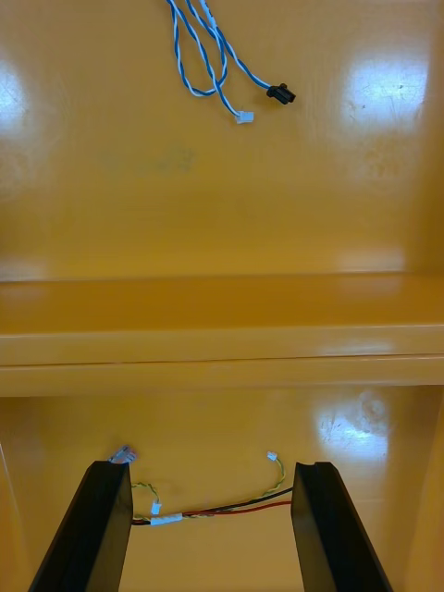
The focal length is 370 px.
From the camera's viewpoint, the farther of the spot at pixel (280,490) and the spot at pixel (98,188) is the spot at pixel (280,490).
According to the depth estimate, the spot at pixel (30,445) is 25.1 cm from the camera.
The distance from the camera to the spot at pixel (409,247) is 21.1 cm.
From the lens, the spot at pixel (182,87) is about 18.2 cm away.
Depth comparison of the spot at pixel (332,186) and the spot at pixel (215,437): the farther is the spot at pixel (215,437).
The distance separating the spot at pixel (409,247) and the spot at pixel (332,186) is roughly 5.9 cm.
